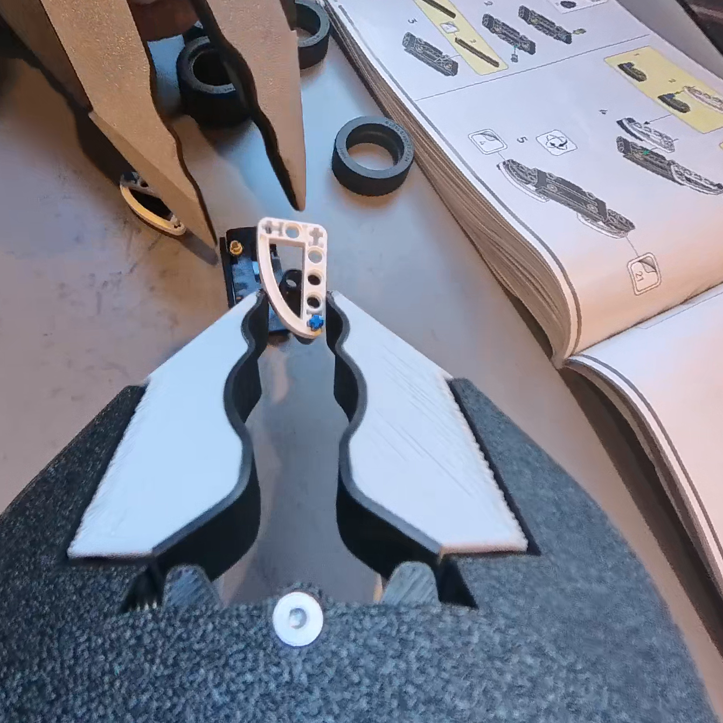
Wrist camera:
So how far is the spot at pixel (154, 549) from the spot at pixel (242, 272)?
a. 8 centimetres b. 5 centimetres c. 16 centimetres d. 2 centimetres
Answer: c. 16 centimetres
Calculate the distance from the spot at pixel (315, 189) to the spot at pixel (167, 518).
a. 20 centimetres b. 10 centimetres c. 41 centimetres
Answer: a. 20 centimetres
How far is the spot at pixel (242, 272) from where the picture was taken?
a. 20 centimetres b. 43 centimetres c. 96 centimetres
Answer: a. 20 centimetres
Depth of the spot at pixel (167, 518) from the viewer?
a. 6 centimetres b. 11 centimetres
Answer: a. 6 centimetres
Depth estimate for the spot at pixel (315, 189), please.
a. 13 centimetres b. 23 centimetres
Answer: b. 23 centimetres
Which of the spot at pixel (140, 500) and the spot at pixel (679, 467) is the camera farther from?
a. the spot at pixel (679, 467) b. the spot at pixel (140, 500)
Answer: a. the spot at pixel (679, 467)
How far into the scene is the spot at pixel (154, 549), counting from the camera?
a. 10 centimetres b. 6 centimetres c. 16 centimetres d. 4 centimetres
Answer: b. 6 centimetres
